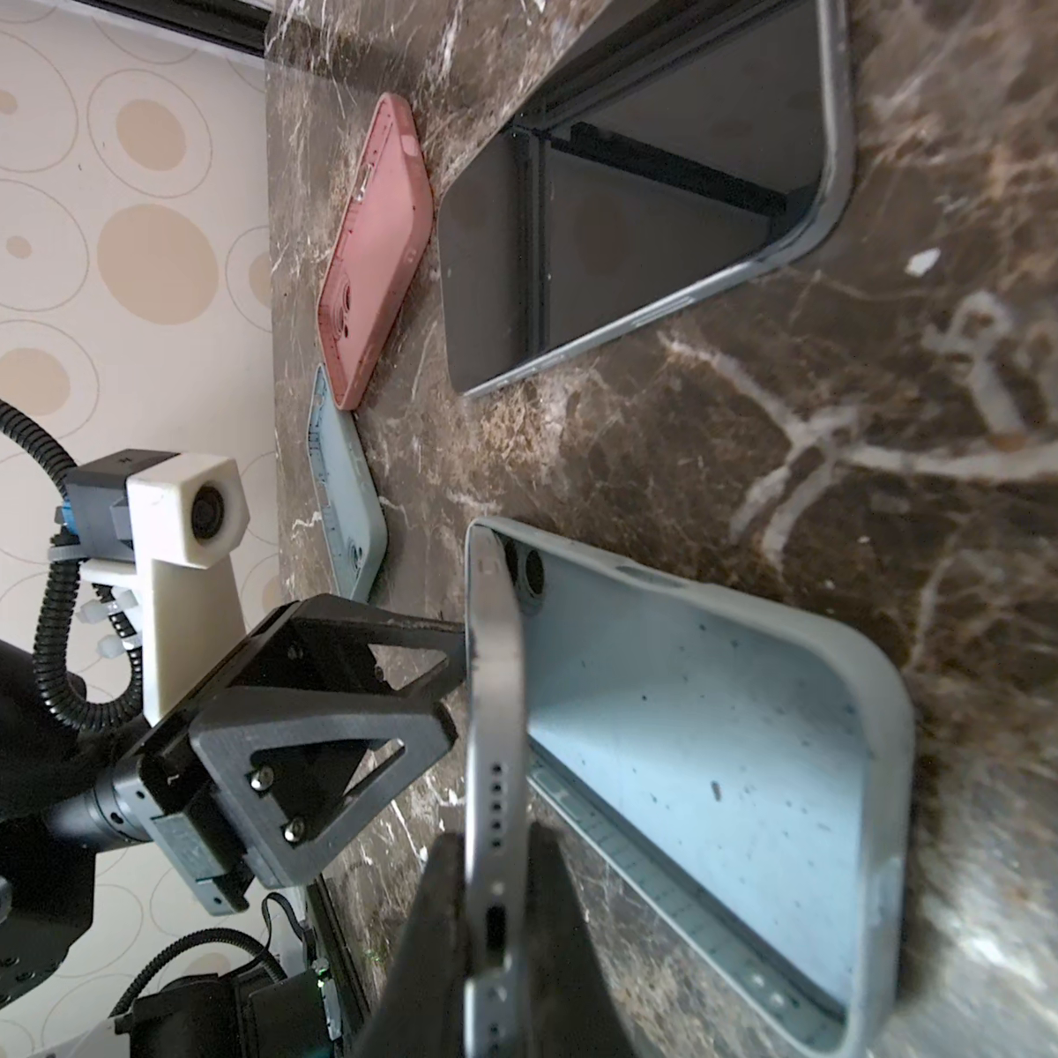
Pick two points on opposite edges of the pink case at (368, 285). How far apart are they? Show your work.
Real size ≈ 15.4 cm
Opposite edges: (334, 398), (415, 130)
Size in the image = √((415 - 334)² + (398 - 130)²) = 280 px
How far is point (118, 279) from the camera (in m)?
0.577
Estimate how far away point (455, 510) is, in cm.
24.9
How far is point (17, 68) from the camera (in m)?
0.519
